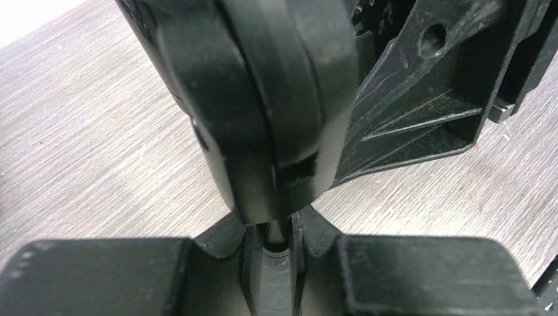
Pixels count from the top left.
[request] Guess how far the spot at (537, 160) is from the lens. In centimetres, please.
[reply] Around 30.0 centimetres
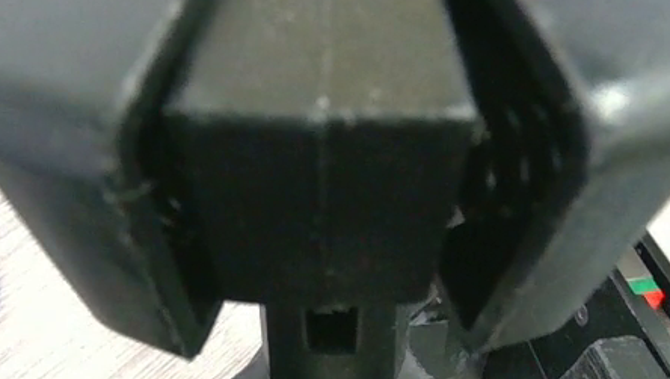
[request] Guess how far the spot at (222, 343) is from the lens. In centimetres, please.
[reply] Around 34.3 centimetres
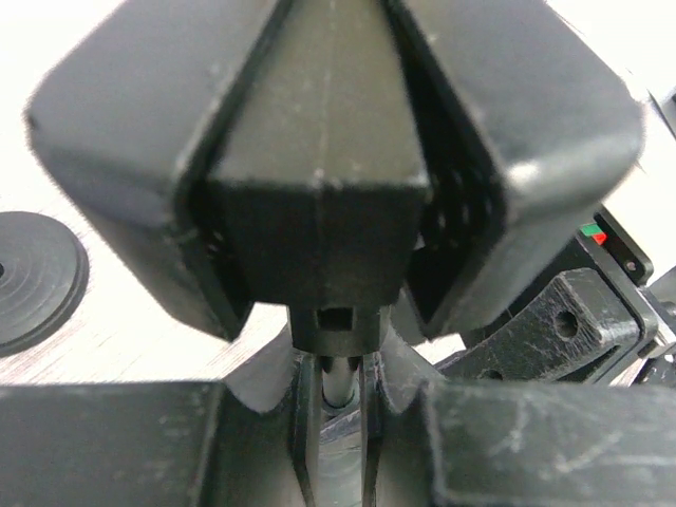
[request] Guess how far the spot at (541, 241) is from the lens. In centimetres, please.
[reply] Around 4.5 centimetres
